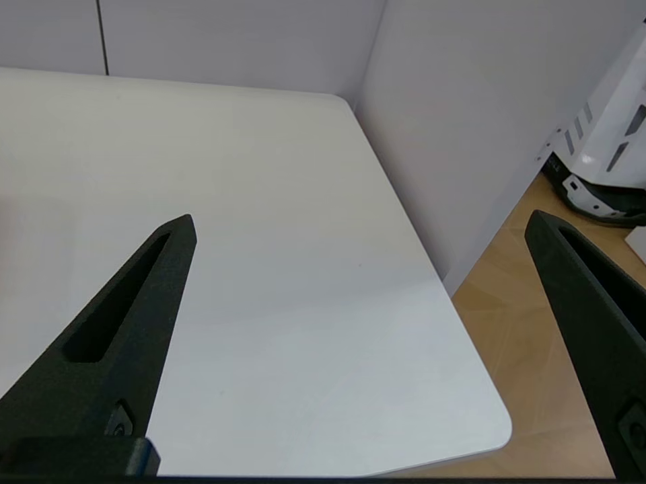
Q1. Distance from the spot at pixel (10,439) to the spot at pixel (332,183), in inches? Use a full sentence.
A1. The distance of the spot at pixel (332,183) from the spot at pixel (10,439) is about 20.8 inches.

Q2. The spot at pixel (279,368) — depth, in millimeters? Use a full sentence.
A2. From the viewpoint of this photo, the spot at pixel (279,368) is 372 millimeters away.

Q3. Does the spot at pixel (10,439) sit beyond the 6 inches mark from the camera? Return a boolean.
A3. False

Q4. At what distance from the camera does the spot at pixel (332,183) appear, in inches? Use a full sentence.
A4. The depth of the spot at pixel (332,183) is 22.7 inches.

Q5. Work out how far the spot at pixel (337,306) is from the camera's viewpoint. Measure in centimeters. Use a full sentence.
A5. Along the camera's viewing axis, the spot at pixel (337,306) is 43.2 centimeters out.

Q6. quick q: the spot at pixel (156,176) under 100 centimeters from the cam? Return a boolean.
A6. True

